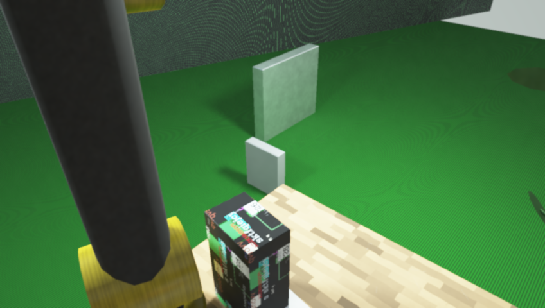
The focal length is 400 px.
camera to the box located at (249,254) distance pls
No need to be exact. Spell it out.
forty-five centimetres
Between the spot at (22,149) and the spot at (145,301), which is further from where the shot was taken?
the spot at (22,149)
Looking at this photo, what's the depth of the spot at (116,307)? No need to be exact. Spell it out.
forty-four centimetres
